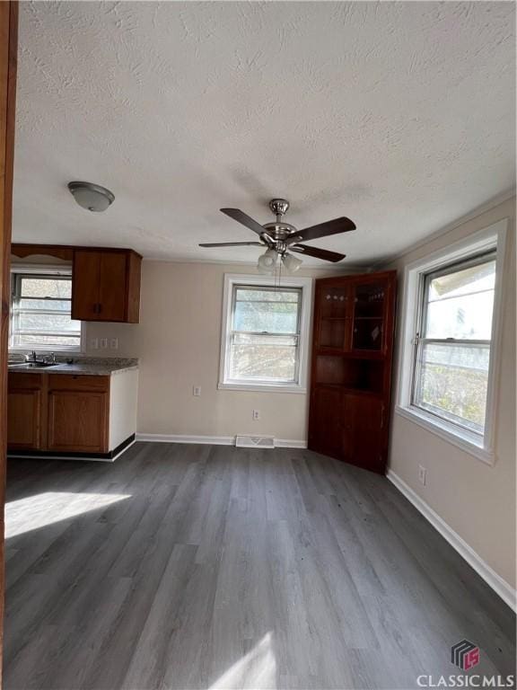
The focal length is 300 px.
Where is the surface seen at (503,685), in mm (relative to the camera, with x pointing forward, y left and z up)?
(1237, -1019, -1419)

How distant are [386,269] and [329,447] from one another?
2.21m

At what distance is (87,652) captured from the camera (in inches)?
49.8

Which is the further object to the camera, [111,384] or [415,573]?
[111,384]

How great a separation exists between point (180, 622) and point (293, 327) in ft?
9.82

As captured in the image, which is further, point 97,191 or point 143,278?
point 143,278

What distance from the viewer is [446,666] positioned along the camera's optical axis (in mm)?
1279

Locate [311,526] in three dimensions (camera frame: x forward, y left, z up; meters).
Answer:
(2.19, -0.39, -1.34)

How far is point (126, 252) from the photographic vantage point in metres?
3.38

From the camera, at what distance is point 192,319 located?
378cm

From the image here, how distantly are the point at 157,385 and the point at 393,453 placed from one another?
2838 mm

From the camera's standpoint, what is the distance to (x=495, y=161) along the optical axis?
1.47 metres

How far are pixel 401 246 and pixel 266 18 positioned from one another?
8.05 ft

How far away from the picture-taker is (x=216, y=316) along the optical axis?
377cm

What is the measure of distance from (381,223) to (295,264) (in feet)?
2.74

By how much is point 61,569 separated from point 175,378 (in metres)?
2.26

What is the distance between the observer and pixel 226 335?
3.77 metres

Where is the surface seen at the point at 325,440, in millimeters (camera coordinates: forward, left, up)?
(3582, -806, -1153)

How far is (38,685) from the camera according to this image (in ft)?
3.74

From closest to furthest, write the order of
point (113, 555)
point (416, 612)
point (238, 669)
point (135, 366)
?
point (238, 669), point (416, 612), point (113, 555), point (135, 366)

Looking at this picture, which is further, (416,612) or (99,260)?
(99,260)

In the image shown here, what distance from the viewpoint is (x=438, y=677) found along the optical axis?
4.07ft

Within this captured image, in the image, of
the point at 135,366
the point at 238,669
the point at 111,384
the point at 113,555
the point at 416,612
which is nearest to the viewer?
the point at 238,669
